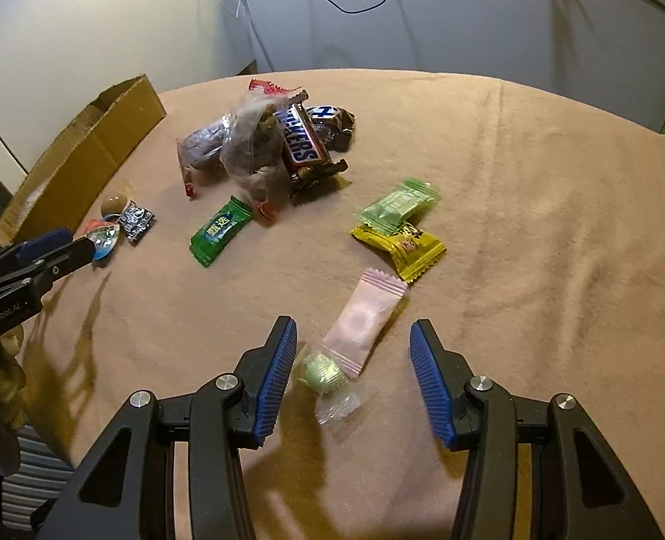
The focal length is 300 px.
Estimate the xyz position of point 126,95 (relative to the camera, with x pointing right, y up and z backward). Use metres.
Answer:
(-0.233, 0.186, -0.231)

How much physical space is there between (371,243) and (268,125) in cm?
8.7

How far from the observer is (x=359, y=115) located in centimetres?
21.3

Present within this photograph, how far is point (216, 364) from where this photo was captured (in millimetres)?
138

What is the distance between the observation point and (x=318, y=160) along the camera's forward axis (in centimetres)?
16.8

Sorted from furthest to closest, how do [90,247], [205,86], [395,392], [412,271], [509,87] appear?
[205,86]
[509,87]
[90,247]
[412,271]
[395,392]

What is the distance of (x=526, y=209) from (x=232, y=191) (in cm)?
19.0

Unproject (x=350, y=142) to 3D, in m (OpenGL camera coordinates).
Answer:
(0.012, 0.090, -0.198)

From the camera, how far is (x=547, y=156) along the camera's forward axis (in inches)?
6.23

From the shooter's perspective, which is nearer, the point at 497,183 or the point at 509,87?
the point at 497,183

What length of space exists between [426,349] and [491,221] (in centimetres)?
9.1

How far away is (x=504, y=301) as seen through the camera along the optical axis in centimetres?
12.3

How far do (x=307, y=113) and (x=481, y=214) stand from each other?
128 mm

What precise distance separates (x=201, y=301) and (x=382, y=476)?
0.420 ft

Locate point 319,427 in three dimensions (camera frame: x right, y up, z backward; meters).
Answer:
(-0.006, -0.067, -0.115)

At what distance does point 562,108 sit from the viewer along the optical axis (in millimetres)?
181

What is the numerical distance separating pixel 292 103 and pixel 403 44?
0.557 m

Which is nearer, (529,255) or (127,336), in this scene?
(529,255)

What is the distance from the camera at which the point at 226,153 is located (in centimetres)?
16.1

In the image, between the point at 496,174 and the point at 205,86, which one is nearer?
the point at 496,174

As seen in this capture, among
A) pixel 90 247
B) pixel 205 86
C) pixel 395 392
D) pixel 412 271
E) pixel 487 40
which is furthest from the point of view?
pixel 487 40

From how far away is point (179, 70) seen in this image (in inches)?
17.99

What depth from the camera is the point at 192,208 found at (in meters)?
0.198
